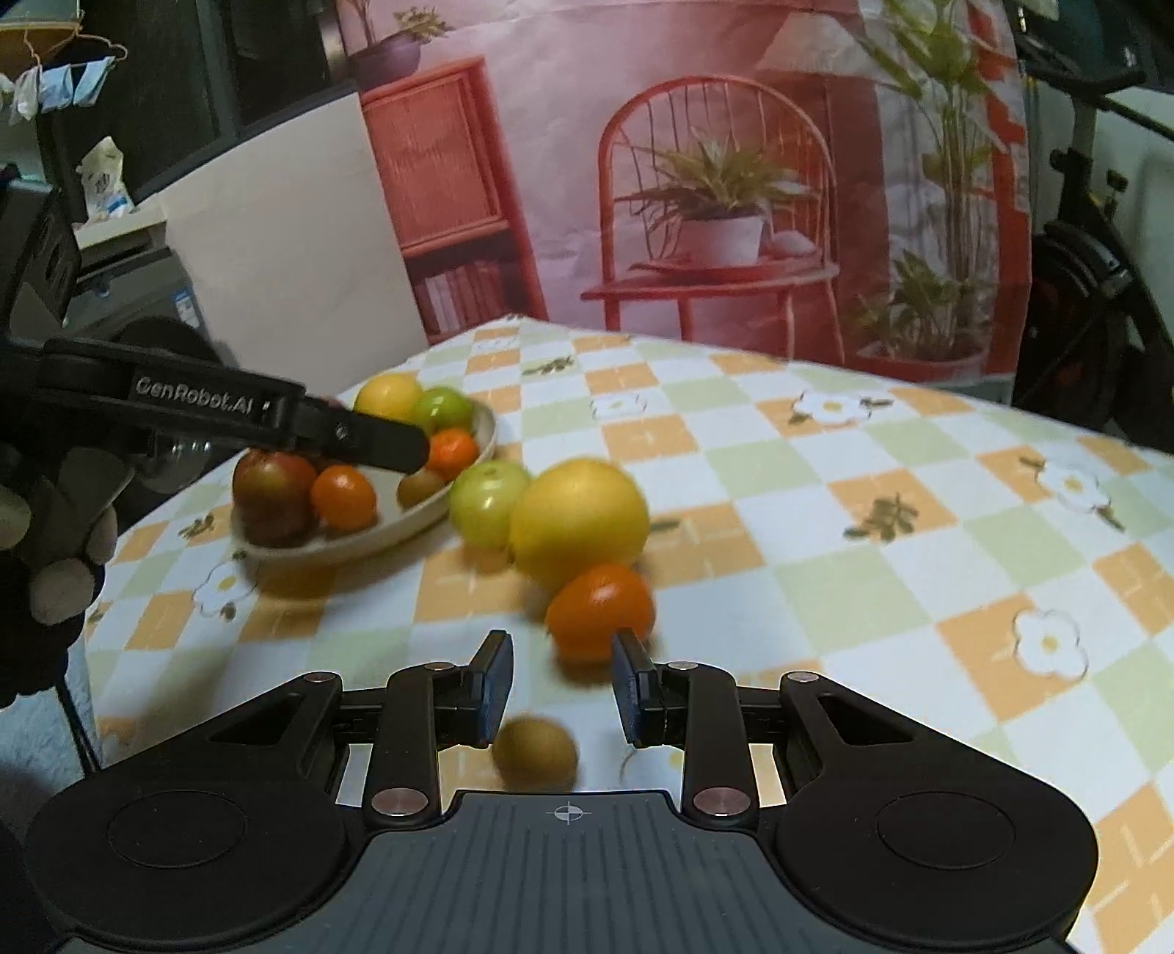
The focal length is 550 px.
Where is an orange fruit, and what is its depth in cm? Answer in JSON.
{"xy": [599, 610], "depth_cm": 19.6}
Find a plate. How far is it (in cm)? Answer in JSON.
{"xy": [410, 525], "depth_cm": 28.3}
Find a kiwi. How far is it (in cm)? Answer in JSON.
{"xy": [533, 753], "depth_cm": 17.1}
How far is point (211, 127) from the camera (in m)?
0.94
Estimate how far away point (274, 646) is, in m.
0.25
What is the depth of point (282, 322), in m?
1.14
